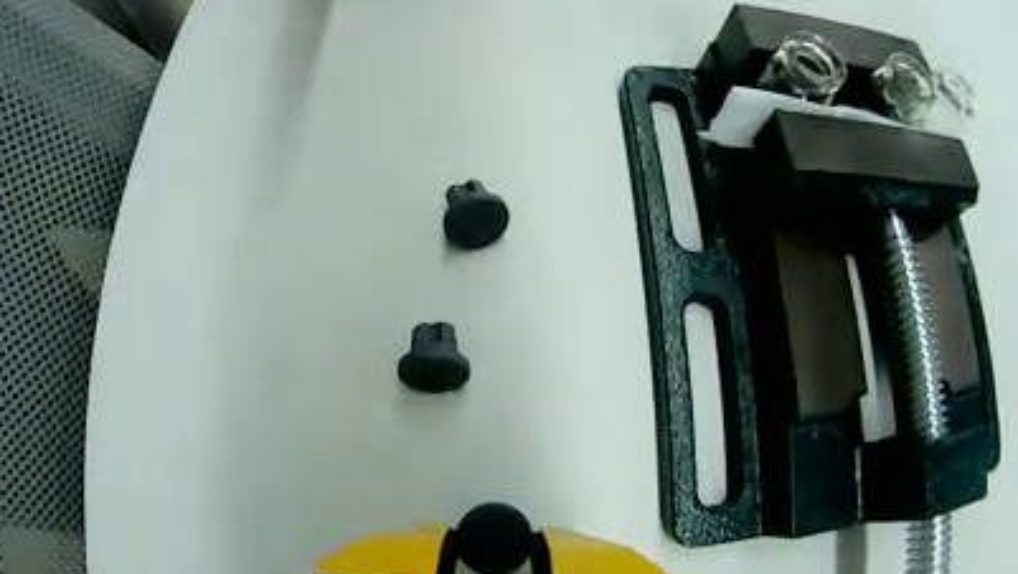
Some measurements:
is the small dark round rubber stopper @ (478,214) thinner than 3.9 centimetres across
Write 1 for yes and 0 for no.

1

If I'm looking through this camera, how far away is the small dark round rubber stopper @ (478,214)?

Its depth is about 148 millimetres.

